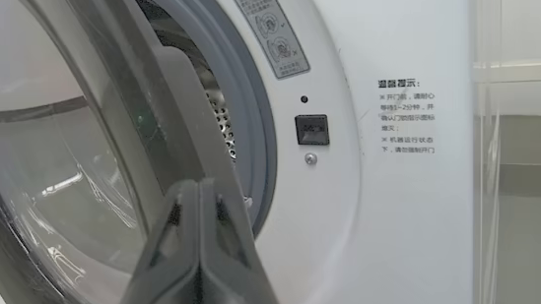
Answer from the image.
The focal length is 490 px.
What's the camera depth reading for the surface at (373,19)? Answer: 27.8 cm.
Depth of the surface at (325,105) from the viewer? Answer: 32.8 cm.
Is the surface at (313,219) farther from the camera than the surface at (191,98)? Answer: Yep.
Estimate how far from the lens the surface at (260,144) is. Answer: 36.0 cm.
